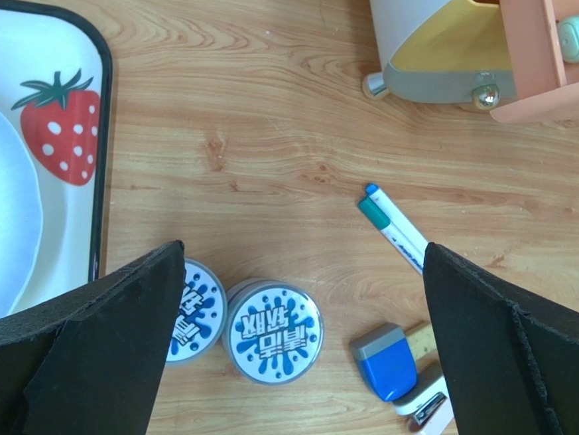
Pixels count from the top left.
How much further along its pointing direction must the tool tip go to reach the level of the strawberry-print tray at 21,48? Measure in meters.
0.199 m
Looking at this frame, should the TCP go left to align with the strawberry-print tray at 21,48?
yes
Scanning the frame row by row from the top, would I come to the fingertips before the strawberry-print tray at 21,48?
no
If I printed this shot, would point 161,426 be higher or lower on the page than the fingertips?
lower
